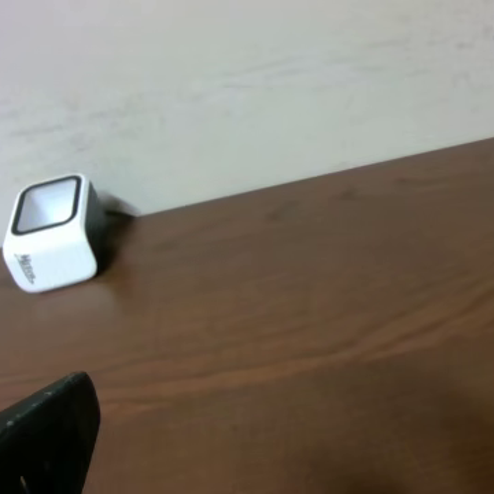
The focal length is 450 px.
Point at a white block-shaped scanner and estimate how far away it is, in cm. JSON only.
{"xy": [52, 244], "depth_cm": 45.6}
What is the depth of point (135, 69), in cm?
52.0
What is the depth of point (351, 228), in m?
0.470
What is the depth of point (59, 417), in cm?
8.1
